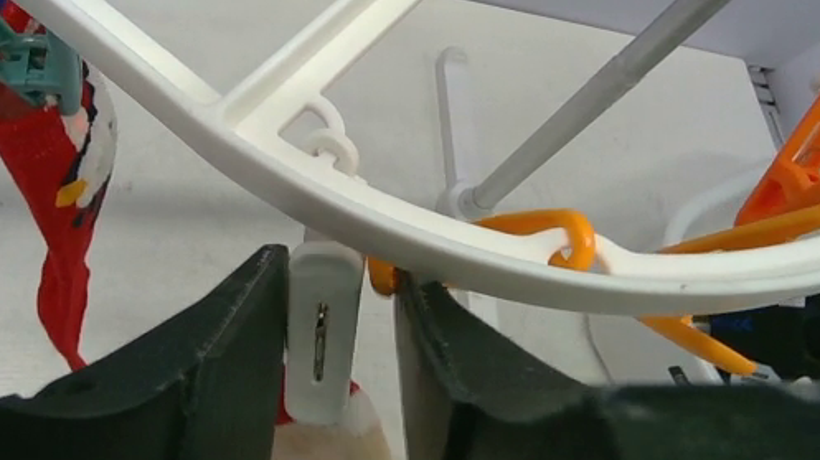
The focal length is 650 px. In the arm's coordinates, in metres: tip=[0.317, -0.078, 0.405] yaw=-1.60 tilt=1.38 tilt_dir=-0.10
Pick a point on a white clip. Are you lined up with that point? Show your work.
White clip: pixel (327, 267)
Where the gripper would land, going straight down: (337, 263)
Offset right in the image ≈ -0.006 m
Offset up in the image ≈ -0.005 m
Image right, in the arm's axes = (cos(yaw), sin(yaw)) = (cos(-1.60), sin(-1.60)) = (-0.029, -1.000)
Image up, in the arm's axes = (-sin(yaw), cos(yaw)) = (1.000, -0.029)
Move = offset right · image right + offset up · image up = -0.006 · (-0.029, -1.000) + (-0.005) · (1.000, -0.029) = (-0.005, 0.006) m
New position = tip + move = (0.317, -0.078) + (-0.005, 0.006) = (0.312, -0.072) m
Distance to move = √((-0.005)² + 0.006²) = 0.008 m
Lined up (within 0.02 m)? 0.008 < 0.02, so yes
